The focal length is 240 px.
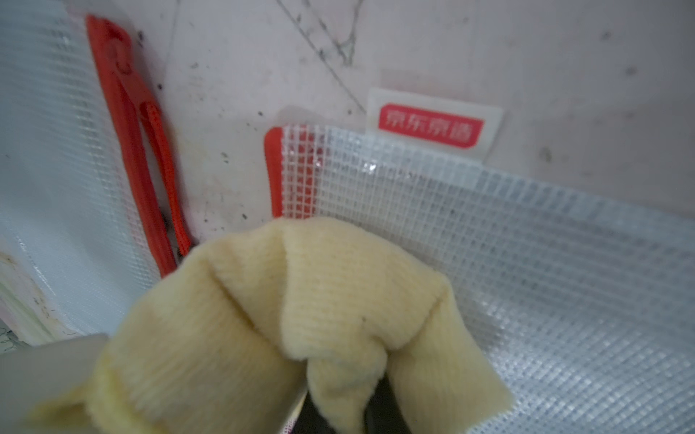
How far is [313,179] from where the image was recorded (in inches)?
3.18

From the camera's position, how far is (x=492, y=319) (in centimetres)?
8.0

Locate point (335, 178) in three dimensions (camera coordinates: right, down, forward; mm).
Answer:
(-3, -10, 78)

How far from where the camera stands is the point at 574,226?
2.42 inches

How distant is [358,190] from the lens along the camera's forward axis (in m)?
0.077

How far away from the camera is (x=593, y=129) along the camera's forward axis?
0.053 metres

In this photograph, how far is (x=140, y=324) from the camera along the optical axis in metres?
0.063

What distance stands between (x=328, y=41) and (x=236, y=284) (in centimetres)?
6.5

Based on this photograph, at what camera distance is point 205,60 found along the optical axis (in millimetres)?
76

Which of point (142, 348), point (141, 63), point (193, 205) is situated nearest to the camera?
point (142, 348)

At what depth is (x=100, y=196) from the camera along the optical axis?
12.6cm

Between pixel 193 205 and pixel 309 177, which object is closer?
pixel 309 177

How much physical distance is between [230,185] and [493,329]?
10.6 centimetres

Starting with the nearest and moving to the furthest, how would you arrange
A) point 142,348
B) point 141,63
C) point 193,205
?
point 142,348 → point 141,63 → point 193,205

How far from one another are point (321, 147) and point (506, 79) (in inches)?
1.92

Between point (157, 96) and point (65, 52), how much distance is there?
4.3 cm

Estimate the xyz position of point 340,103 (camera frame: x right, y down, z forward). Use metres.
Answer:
(-0.001, -0.029, 0.068)

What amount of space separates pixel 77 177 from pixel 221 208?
9.1 cm

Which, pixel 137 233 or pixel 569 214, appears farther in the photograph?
pixel 137 233

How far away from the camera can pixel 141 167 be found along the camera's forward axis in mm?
96

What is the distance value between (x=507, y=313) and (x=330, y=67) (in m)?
0.087

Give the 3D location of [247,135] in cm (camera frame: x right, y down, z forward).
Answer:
(-3.3, -2.5, 8.3)

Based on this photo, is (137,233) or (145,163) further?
(137,233)
